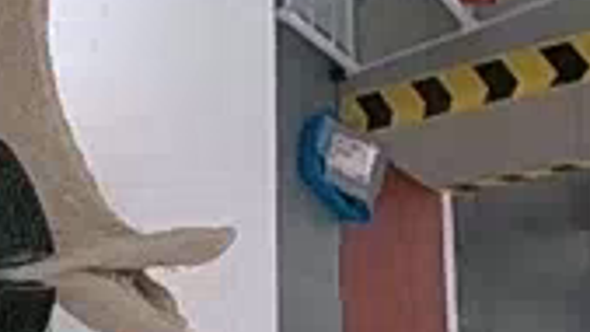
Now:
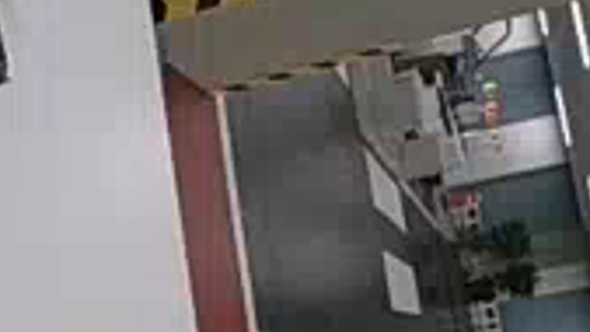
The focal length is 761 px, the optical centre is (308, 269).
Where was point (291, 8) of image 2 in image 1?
[529, 116]
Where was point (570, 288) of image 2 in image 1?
out of view
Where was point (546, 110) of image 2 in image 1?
out of view
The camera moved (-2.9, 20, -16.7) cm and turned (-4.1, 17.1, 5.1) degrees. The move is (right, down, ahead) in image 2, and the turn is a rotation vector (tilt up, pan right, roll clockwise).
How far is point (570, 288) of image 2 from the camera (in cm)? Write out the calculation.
Match in image 1: out of view, so can't triangulate
Depth by eye ≈ 1121.0 cm
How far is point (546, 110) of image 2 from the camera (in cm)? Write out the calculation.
Match in image 1: out of view, so can't triangulate
Depth by eye ≈ 1100.6 cm
